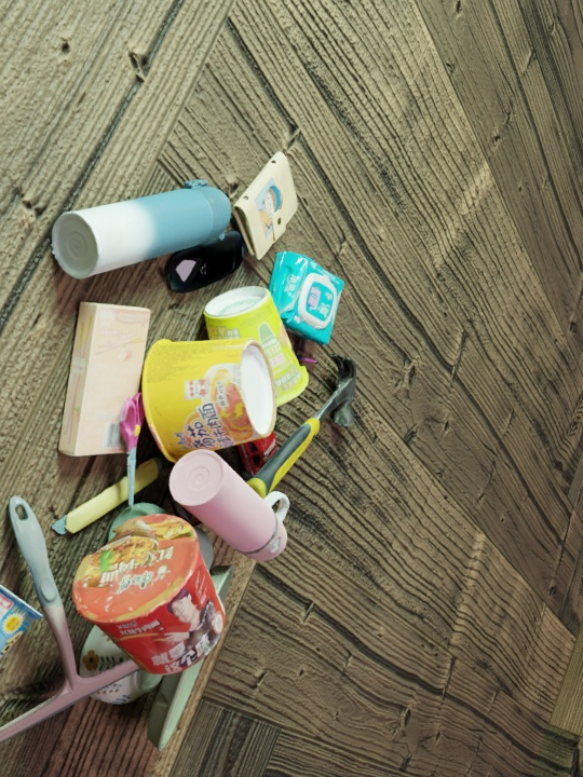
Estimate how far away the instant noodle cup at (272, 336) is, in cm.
116.7
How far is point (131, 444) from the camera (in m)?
1.048
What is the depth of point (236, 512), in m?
1.077
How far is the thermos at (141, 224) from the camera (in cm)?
101.4
